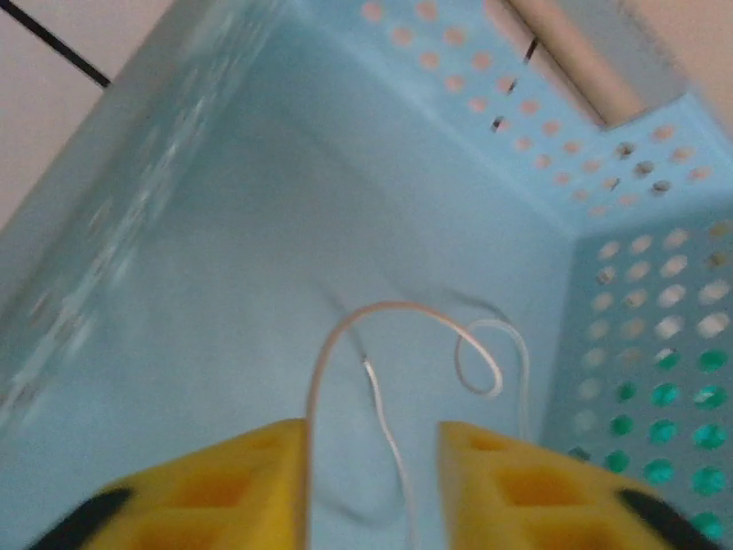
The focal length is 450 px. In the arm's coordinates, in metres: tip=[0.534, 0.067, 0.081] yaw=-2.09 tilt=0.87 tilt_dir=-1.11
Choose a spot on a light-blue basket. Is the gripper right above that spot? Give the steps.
Light-blue basket: at (207, 264)
Where the gripper would land: (262, 421)
Error right in the image ≈ -0.020 m
Error up in the image ≈ 0.049 m
Image right, in the arm's axes = (cos(yaw), sin(yaw)) = (cos(-2.09), sin(-2.09)) = (-0.496, -0.868)
Image up, in the arm's axes = (-sin(yaw), cos(yaw)) = (0.868, -0.496)
Move = error right × image right + error up × image up = -0.020 × (-0.496, -0.868) + 0.049 × (0.868, -0.496) = (0.052, -0.007) m
Target = tip + move = (0.534, 0.067) + (0.052, -0.007) = (0.586, 0.060) m
Length of the move = √(0.052² + (-0.007)²) = 0.052 m
Lined up (within 0.02 m)? 0.052 ≥ 0.02, so no
